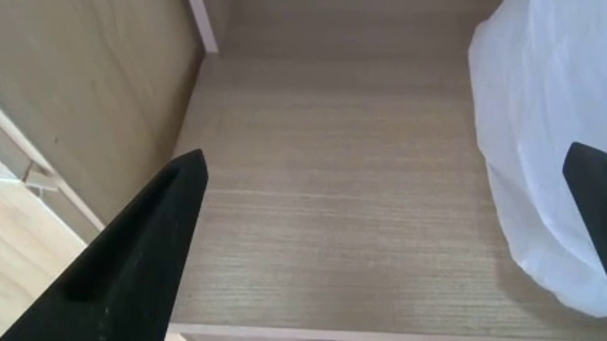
Which is further off, point [37, 213] or point [0, 62]? Tell me briefly.
Answer:
The farther one is point [37, 213].
Estimate the distance from the camera to the bag at [583, 130]. Use centimeters. Tell me briefly.
Answer:
The bag at [583, 130] sits about 32.2 cm away.
What is the depth value of point [452, 144] in centimeters? Tell me briefly.
Answer:
46.5 cm from the camera.
how far away is point [322, 6] from the bag at [583, 130]
Use centimeters. Tell me briefly.
Answer:
Close to 37.7 cm.
Which one is more in the foreground, point [314, 131] or point [322, 6]? Tell me briefly.
Answer:
That's point [314, 131].
What's the length of the vector from point [37, 213] to point [314, 131] in centimeters? Tell me briefly.
Answer:
I get 25.1 cm.
